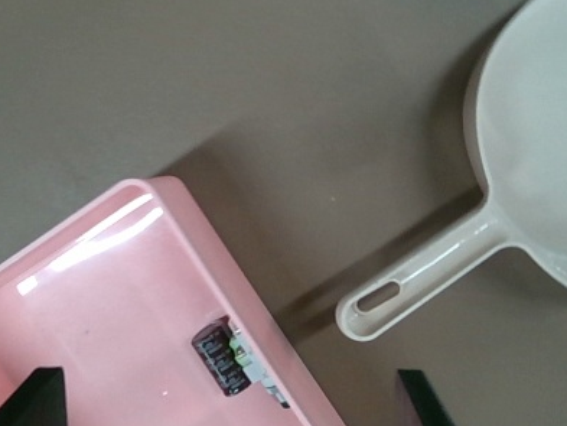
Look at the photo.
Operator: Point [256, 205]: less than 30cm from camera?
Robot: No
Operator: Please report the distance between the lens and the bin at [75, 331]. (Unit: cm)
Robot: 45.5cm
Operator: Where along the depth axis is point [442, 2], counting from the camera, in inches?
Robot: 16.1in
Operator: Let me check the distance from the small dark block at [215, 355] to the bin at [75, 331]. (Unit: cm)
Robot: 11.9cm
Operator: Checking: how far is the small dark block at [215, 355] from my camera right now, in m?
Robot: 0.438m
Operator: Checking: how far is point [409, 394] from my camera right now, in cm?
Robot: 13.8cm
